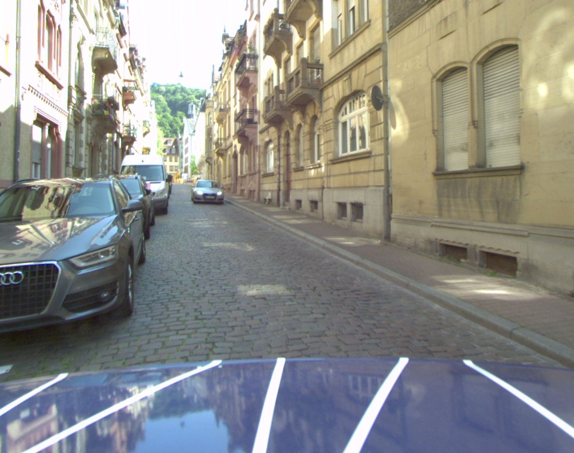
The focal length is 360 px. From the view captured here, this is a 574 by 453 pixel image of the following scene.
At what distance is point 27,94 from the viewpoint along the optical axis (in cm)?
1002

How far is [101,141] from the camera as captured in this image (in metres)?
19.4

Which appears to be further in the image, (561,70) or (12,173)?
(12,173)

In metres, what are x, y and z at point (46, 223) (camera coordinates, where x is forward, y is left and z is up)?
(5.10, 3.38, 0.06)

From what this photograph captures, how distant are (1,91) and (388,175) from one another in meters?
9.72

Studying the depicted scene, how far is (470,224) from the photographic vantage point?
628 centimetres

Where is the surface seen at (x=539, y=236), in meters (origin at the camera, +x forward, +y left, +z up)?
(5.09, -3.47, -0.12)

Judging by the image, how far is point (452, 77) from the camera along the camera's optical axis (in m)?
6.52

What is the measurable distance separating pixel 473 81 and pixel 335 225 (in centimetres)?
618

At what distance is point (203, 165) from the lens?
6921 cm

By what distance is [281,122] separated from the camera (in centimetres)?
1703

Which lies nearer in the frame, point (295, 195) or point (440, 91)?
point (440, 91)

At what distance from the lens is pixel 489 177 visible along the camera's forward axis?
5.76 m

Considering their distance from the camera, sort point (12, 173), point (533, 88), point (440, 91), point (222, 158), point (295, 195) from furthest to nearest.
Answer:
point (222, 158) > point (295, 195) > point (12, 173) > point (440, 91) > point (533, 88)

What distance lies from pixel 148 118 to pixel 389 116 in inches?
2006

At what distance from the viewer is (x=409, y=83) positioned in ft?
24.7

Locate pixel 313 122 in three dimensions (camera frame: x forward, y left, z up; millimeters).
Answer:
(13514, -1035, 4017)

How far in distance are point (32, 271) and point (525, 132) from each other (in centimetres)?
617

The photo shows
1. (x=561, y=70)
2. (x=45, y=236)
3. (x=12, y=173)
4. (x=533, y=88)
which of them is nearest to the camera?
(x=45, y=236)

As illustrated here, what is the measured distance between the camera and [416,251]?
7.67 m

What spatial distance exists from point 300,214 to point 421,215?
7.59 m

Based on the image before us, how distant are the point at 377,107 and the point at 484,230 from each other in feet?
12.0

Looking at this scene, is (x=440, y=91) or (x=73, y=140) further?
(x=73, y=140)
